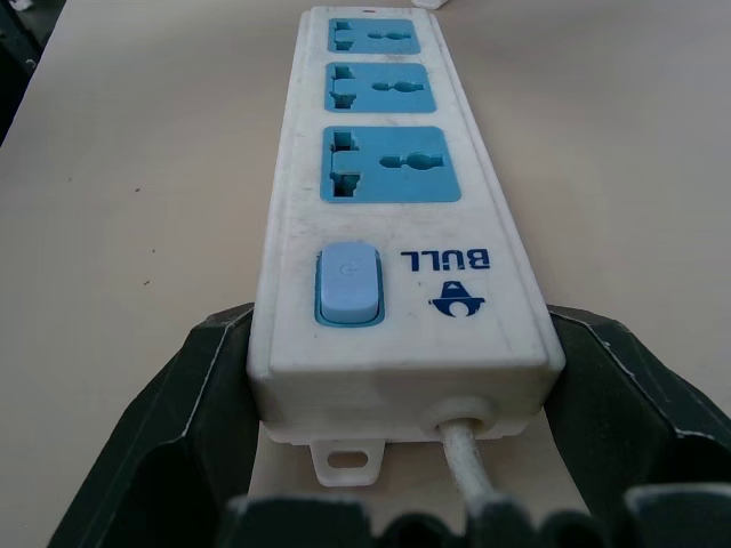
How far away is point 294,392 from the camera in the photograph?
2.98 inches

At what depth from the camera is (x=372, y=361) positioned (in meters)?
0.073

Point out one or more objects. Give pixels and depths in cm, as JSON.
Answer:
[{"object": "pale blue switch", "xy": [346, 284], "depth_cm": 8.0}]

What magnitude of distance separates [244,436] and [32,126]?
8.04 inches

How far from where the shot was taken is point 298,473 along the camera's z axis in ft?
0.338

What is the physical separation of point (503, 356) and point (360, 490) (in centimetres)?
5.0

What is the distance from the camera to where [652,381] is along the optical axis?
0.207 ft

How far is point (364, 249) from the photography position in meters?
0.085

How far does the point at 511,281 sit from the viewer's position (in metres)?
0.084

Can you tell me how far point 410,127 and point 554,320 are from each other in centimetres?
6.4

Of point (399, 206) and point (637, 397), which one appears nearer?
point (637, 397)

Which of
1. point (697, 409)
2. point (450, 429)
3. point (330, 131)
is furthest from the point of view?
point (330, 131)

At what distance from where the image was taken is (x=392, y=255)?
88 mm

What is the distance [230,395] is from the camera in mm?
69

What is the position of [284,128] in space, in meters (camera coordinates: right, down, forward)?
(-0.020, -0.039, 0.121)

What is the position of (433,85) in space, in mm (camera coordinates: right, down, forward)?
(22, -57, 136)

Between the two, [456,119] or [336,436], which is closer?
[336,436]

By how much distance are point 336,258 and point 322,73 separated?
0.270ft
